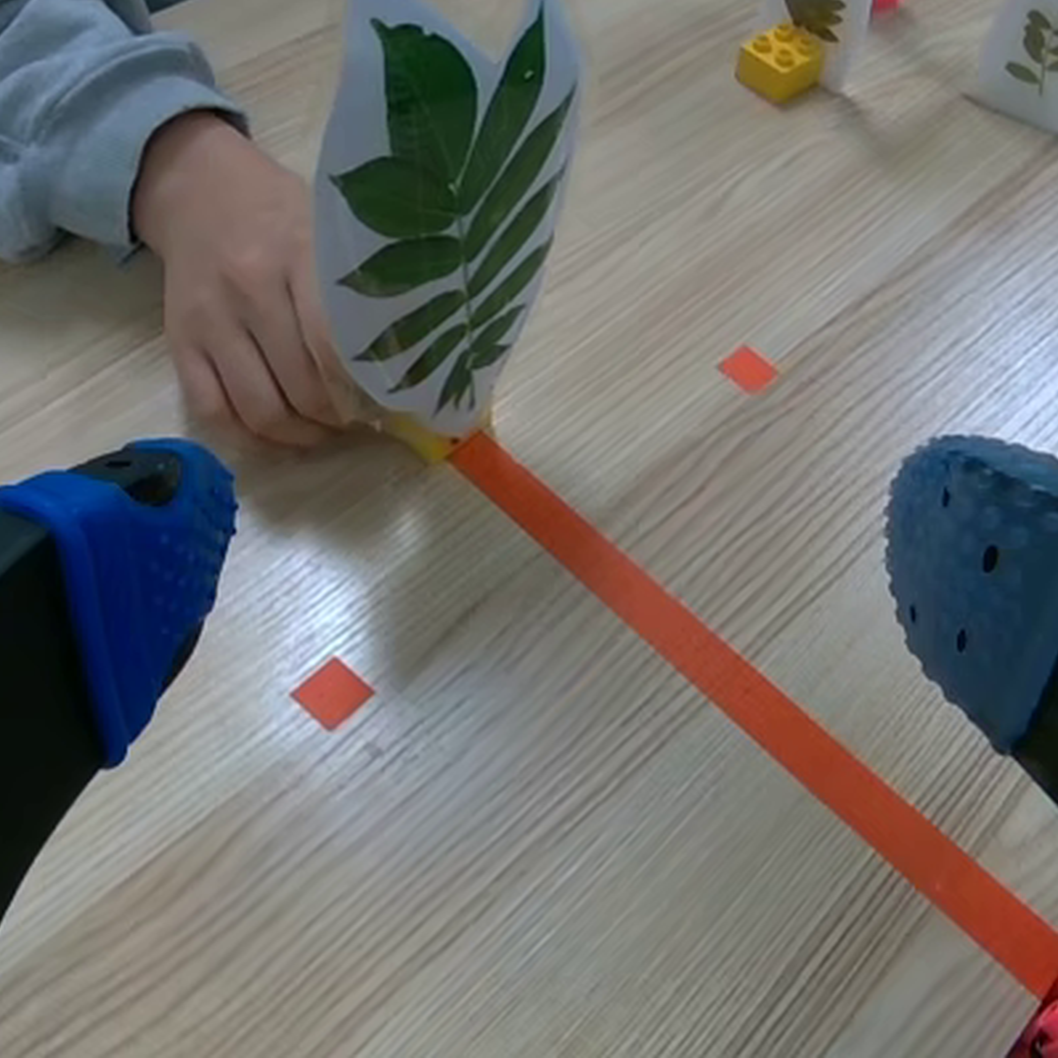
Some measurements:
Width across the small yellow block at (778, 64), please. Use a full sentence.
Answer:
A grasp on the small yellow block at (778, 64) requires a jaw opening of about 4.4 cm.
Range to the small yellow block at (778, 64)? Use a full sentence.
Answer:
The scene depth at the small yellow block at (778, 64) is 54.0 cm.
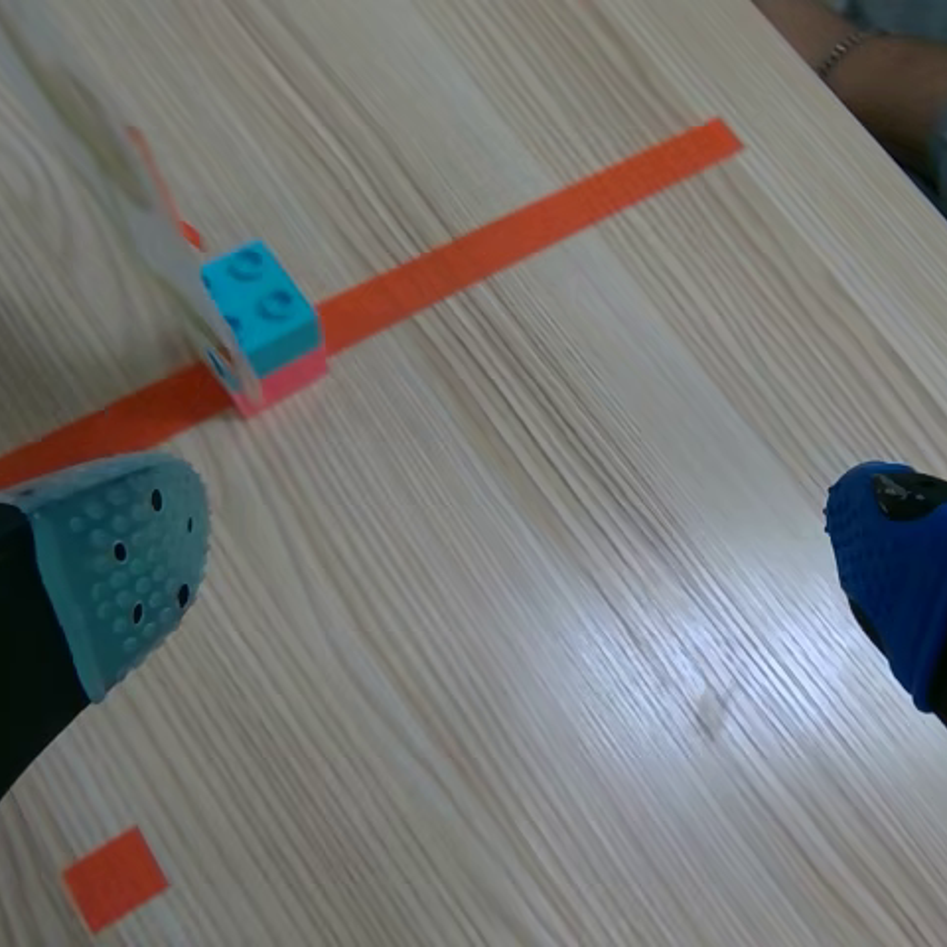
Width across the light-blue two-stud brick at (273, 320), please. Use a full sentence.
Answer:
A grasp on the light-blue two-stud brick at (273, 320) requires a jaw opening of about 2.2 cm.
Range to the light-blue two-stud brick at (273, 320)? Use a full sentence.
Answer:
The scene depth at the light-blue two-stud brick at (273, 320) is 23.2 cm.
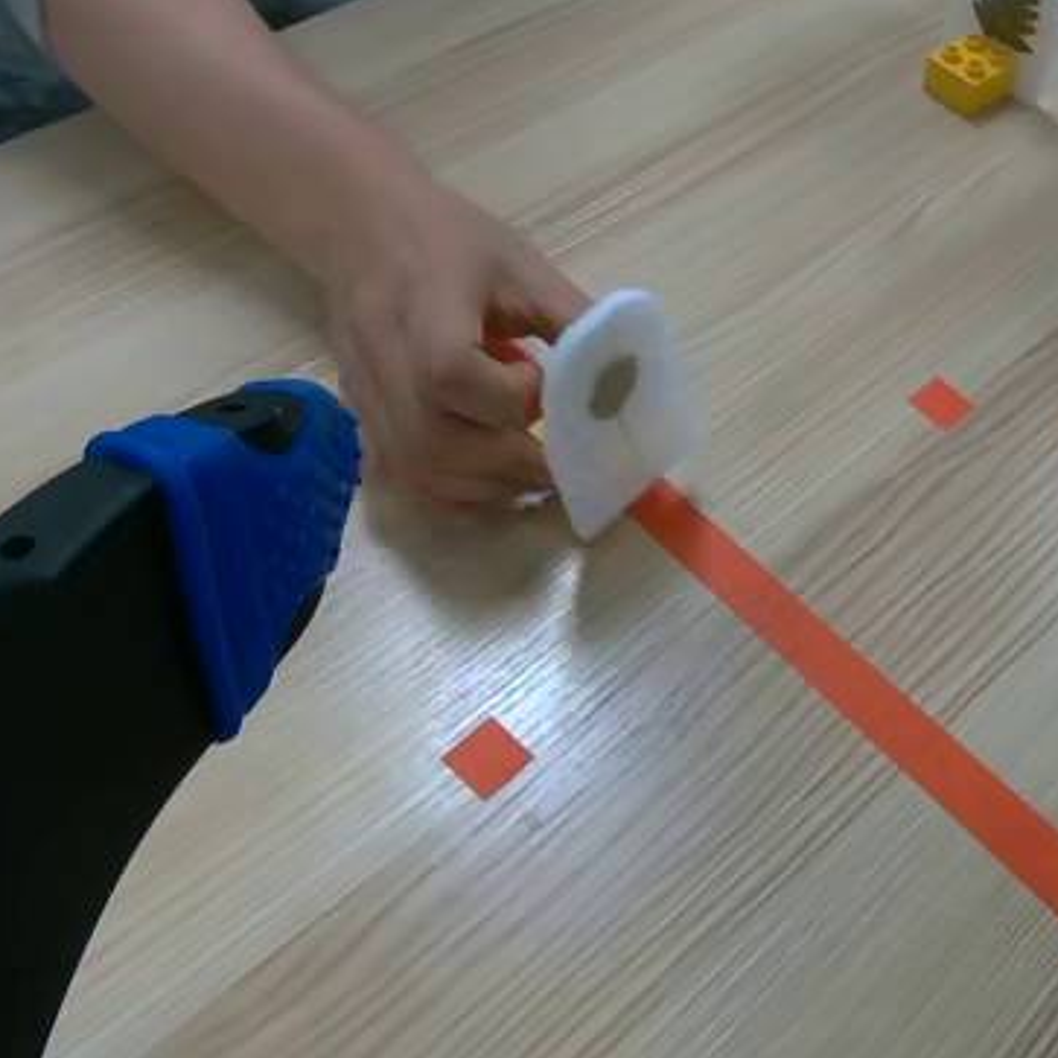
Width across the small yellow brick at (972, 71), please. Use a full sentence.
Answer:
A grasp on the small yellow brick at (972, 71) requires a jaw opening of about 4.2 cm.
Range to the small yellow brick at (972, 71)? Use a full sentence.
Answer:
The scene depth at the small yellow brick at (972, 71) is 56.0 cm.
